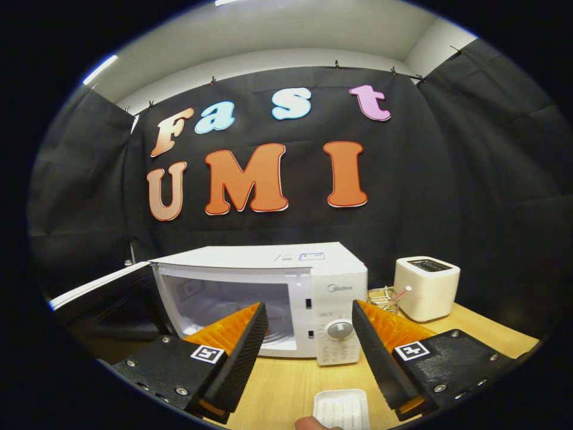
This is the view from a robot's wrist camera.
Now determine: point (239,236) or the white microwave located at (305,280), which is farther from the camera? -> point (239,236)
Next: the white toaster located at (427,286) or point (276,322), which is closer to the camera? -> the white toaster located at (427,286)
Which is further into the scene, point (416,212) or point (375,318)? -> point (416,212)
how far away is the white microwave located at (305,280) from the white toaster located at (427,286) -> approximately 0.296 m
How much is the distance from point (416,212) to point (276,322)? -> approximately 0.663 m
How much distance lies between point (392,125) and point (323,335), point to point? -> approximately 0.881 m
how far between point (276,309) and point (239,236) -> approximately 0.354 m
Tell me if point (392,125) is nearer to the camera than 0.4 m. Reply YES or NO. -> NO
